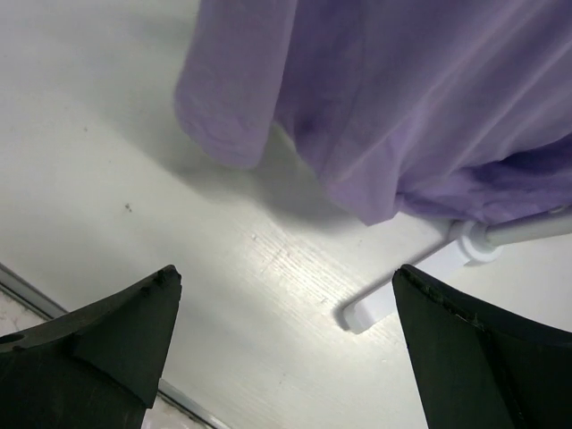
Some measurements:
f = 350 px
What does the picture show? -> A purple cloth hangs over a pale, slightly marked surface beside a white and grey rod-like fixture, with two dark gripper fingers at the bottom edge.
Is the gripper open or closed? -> Open
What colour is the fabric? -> Purple
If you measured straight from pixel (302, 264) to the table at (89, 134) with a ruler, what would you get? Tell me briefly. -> Looks like 0.271 metres.
